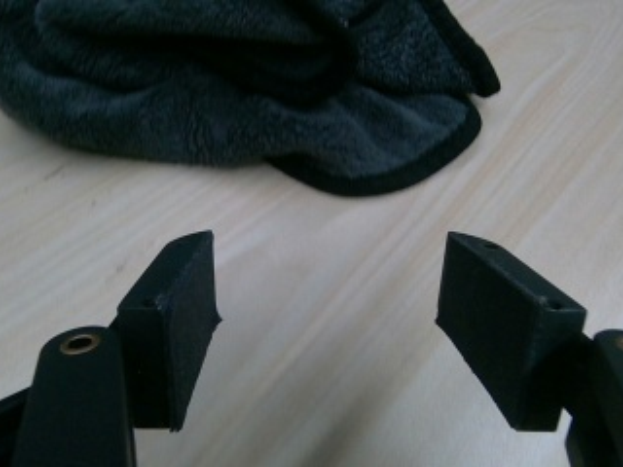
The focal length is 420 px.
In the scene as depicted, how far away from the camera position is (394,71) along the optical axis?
0.190 meters

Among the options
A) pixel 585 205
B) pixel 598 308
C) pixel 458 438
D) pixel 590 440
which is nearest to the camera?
pixel 590 440

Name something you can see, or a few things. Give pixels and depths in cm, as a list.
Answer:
- crumpled cloth [220,88]: 16.9 cm

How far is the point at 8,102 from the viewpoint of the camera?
164mm

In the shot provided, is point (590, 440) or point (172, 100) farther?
point (172, 100)

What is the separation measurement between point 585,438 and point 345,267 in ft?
0.311

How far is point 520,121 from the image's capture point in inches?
7.81

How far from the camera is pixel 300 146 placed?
0.552 ft

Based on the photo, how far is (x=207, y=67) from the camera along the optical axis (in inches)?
6.59

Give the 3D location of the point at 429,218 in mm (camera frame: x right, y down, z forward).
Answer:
(46, -6, 168)

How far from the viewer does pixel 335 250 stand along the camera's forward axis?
15.9 cm

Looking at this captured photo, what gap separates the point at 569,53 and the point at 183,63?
19.8 centimetres

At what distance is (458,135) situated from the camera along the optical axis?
0.187 metres

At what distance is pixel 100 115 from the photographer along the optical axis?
16.5cm

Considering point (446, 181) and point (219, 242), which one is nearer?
point (219, 242)

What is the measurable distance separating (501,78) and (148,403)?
0.216 m

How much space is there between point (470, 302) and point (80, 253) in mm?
134

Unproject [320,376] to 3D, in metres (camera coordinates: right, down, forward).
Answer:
(0.003, 0.045, 0.133)
